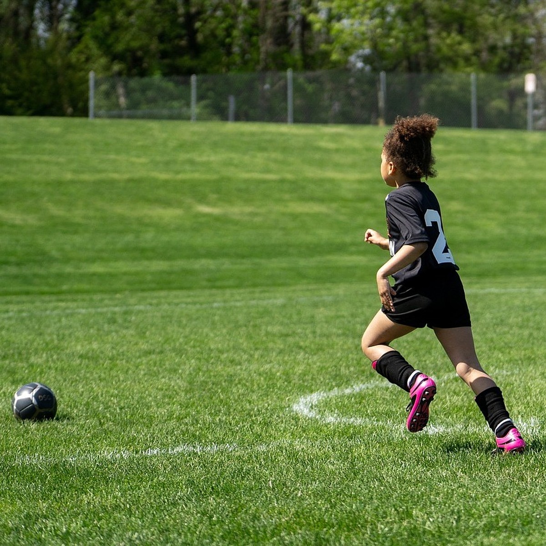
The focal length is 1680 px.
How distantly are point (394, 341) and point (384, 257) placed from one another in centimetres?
1926

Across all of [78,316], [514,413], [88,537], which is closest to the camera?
[88,537]

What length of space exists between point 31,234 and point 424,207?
3269cm

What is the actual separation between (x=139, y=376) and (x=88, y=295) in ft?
49.4

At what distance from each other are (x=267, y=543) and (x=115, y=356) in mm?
10554

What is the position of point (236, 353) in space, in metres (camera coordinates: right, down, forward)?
(-0.38, 0.84, 17.55)

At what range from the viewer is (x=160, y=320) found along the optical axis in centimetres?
2253

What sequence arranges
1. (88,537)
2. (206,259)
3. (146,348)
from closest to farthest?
1. (88,537)
2. (146,348)
3. (206,259)

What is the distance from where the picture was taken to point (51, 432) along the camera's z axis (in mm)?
11430

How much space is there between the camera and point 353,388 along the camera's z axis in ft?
46.3

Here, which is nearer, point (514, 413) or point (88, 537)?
point (88, 537)

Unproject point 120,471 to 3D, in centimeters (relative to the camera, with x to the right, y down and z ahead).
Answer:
(-85, 110, 929)

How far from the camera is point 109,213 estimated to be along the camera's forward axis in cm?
4594

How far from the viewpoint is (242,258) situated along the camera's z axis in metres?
38.4

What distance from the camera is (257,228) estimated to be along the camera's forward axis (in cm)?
4437

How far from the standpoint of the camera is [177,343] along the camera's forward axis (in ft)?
61.9

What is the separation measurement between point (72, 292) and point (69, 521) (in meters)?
23.8

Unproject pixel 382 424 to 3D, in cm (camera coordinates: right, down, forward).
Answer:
(75, 104, 1145)

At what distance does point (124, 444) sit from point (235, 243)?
30742 millimetres

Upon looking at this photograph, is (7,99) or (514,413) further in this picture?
(7,99)

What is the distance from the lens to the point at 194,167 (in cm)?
5562

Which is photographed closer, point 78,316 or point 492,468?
point 492,468

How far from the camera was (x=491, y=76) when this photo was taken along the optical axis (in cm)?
7250
